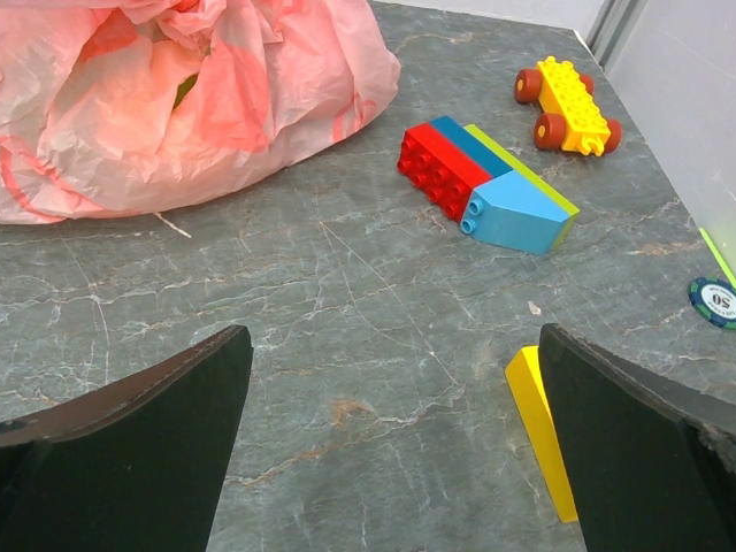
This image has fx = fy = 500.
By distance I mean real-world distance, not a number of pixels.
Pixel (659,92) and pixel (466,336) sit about 35.9 cm from each other.
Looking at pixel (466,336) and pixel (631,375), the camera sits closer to pixel (631,375).
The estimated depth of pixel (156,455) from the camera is 9.4 cm.
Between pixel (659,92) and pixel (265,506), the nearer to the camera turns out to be pixel (265,506).
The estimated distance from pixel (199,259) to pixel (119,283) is 4.1 cm.
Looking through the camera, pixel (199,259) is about 27.6 cm away.
